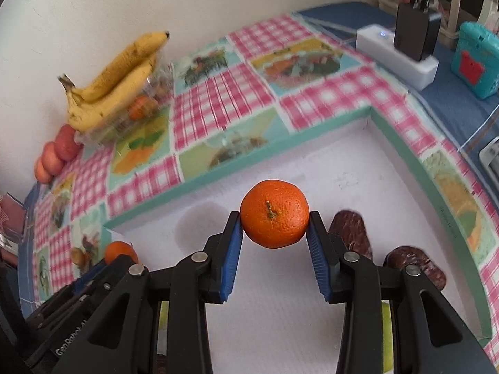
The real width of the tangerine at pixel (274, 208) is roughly four centimetres.
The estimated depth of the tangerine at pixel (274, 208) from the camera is ten centimetres.
